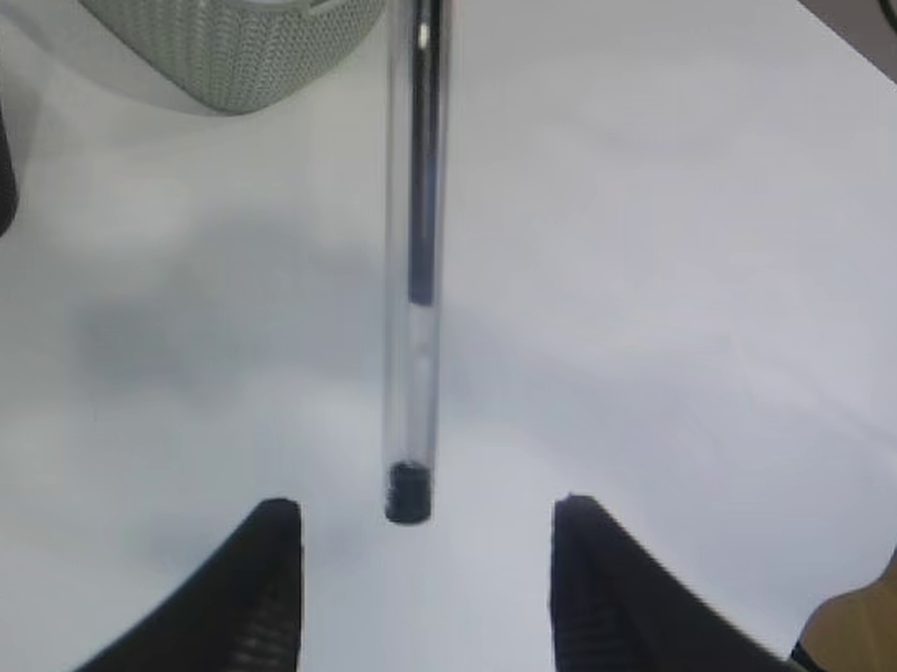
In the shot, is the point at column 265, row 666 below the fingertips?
Yes.
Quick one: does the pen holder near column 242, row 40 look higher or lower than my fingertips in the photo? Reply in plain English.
The pen holder near column 242, row 40 is higher in the photo.
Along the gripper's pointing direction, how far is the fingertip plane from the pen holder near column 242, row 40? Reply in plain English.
The along-axis distance from the fingertips to the pen holder near column 242, row 40 works out to 31.1 centimeters.
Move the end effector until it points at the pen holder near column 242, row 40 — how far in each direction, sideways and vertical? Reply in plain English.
To center the pen holder near column 242, row 40 on the tool axis, the gripper moves 8.6 centimeters to the left and 6.8 centimeters up.
